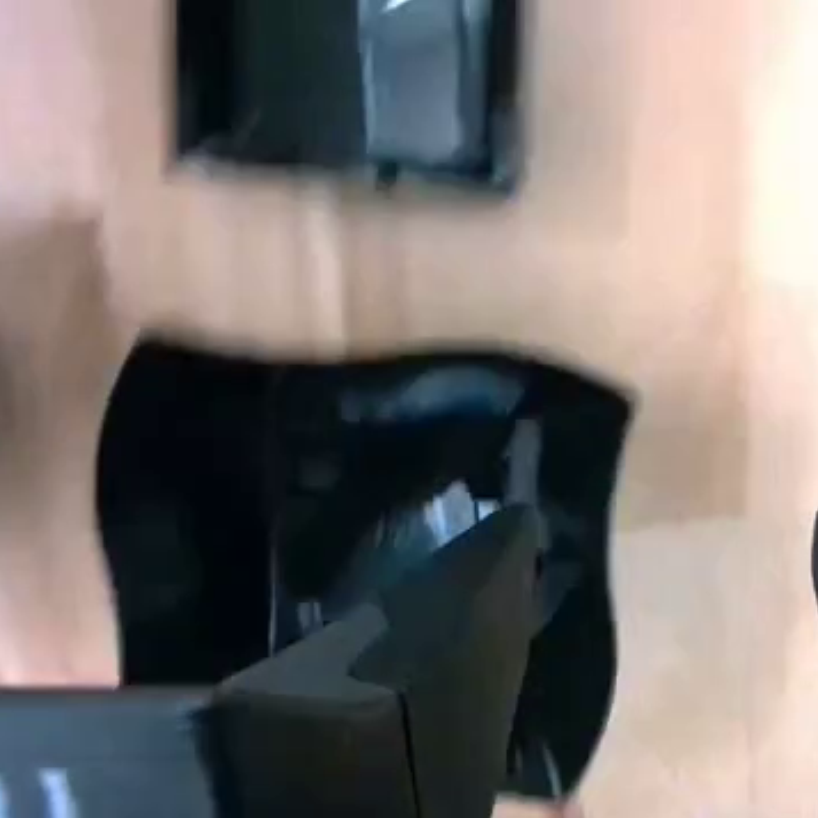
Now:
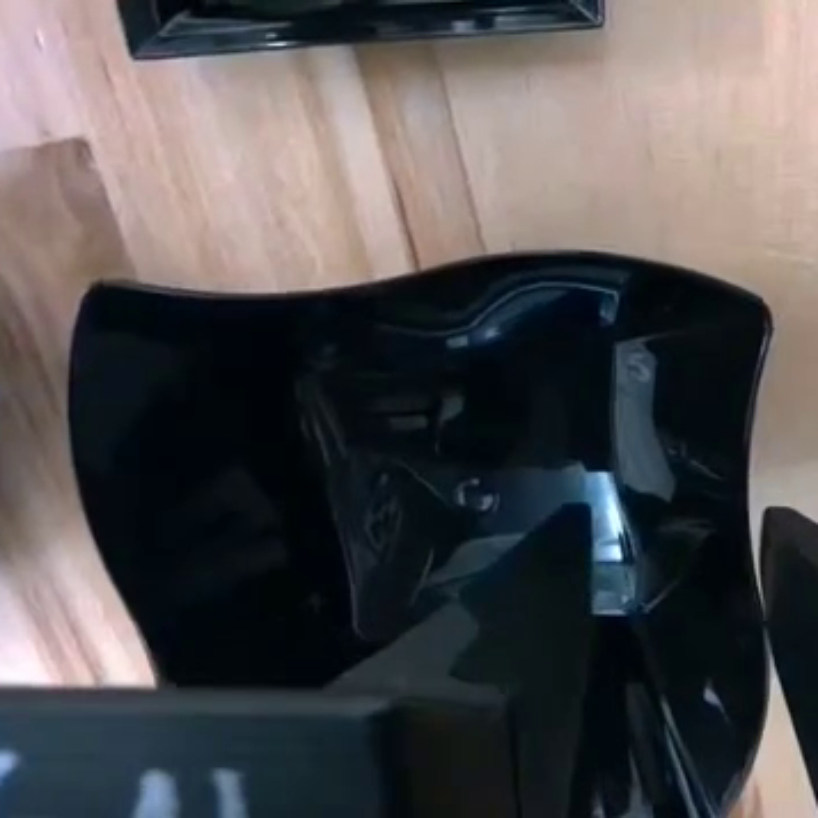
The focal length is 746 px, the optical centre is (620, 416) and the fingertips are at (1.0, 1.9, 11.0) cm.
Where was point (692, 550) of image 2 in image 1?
[566, 586]
